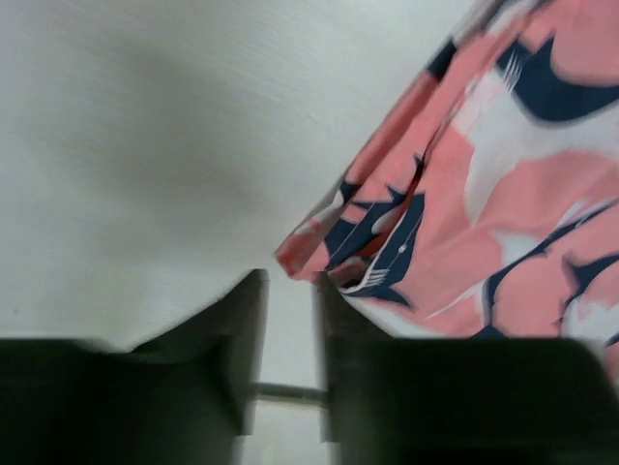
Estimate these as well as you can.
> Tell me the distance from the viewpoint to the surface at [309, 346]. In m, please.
It's roughly 0.302 meters from the lens.
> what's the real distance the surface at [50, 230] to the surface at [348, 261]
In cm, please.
Roughly 16.2 centimeters in a straight line.
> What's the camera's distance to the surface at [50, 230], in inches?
Maybe 7.6 inches.
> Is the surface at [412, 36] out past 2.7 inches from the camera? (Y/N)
Y
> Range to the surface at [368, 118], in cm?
17.6 centimeters from the camera.
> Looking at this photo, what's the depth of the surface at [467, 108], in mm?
It's about 173 millimeters away.
